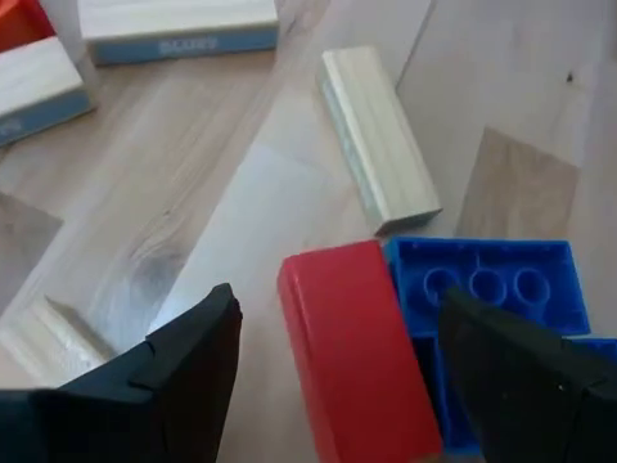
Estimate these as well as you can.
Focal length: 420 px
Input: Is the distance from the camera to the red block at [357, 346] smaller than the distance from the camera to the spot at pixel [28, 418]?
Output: No
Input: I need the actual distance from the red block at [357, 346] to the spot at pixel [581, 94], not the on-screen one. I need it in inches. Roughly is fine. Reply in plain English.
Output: Going straight from the red block at [357, 346] to the spot at pixel [581, 94] covers 7 in.
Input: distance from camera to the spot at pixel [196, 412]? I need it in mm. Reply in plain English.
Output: In camera coordinates, the spot at pixel [196, 412] has a depth of 73 mm.
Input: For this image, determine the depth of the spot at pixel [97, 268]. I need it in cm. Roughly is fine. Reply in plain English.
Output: The spot at pixel [97, 268] sits 14 cm from the camera.
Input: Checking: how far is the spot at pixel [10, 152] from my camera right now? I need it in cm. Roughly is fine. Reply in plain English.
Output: Looking through the camera, the spot at pixel [10, 152] is about 15 cm away.
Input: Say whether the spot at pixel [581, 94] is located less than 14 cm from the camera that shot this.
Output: No
